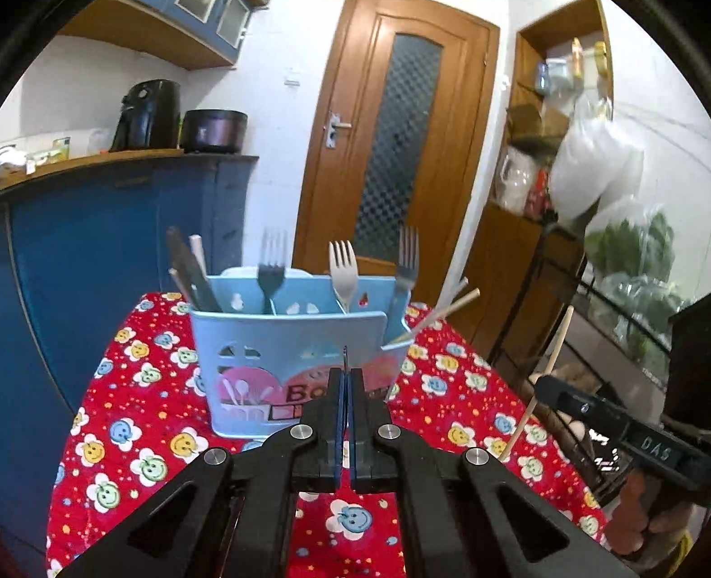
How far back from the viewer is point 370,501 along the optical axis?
193mm

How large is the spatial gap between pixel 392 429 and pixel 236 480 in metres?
0.050

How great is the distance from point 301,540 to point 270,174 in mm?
1483

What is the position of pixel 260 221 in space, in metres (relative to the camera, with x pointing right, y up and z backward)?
(-0.515, 0.374, -1.436)

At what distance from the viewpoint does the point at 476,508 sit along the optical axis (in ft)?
0.155

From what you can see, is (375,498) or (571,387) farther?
(375,498)

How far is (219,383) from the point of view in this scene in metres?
0.191

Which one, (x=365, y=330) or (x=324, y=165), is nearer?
(x=365, y=330)

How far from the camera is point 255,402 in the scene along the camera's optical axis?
209 millimetres

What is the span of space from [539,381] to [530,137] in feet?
4.072

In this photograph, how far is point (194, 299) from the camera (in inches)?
6.45

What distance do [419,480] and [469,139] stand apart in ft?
5.167

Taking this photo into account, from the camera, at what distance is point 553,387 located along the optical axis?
0.134 meters

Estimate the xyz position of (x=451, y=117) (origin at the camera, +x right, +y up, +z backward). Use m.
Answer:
(0.503, 0.899, -1.197)

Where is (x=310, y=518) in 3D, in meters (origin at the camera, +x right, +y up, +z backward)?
(-0.035, -0.186, -0.169)

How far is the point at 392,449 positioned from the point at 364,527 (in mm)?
177

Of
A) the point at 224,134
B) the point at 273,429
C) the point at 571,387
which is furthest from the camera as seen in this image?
the point at 224,134

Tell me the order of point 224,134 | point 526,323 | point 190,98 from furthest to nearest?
point 190,98
point 224,134
point 526,323

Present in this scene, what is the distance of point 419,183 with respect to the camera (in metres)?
1.354

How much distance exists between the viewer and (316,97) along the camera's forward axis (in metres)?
1.163

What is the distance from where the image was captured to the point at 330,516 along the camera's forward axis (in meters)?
0.174

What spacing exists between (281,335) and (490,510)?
16.7cm

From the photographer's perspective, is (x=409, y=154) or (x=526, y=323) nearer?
(x=526, y=323)
